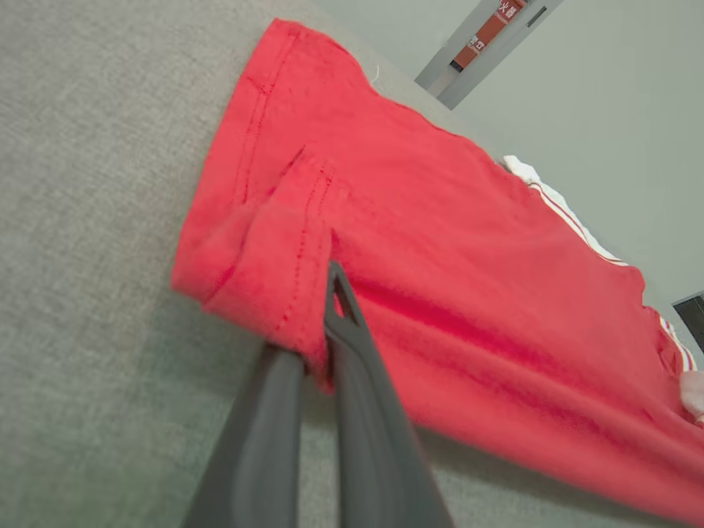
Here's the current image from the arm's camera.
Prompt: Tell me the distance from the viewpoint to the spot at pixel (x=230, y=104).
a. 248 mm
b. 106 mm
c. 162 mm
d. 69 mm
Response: c

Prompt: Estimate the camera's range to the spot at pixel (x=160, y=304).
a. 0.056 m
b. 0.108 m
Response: b

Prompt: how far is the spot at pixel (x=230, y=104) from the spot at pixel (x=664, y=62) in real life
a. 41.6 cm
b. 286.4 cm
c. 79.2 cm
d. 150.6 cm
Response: c

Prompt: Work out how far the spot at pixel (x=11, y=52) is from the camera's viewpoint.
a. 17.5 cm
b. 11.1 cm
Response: b

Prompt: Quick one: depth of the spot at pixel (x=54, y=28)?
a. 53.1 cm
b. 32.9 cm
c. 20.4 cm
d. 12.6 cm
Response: d

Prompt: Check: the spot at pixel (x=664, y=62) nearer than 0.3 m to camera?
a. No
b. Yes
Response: a

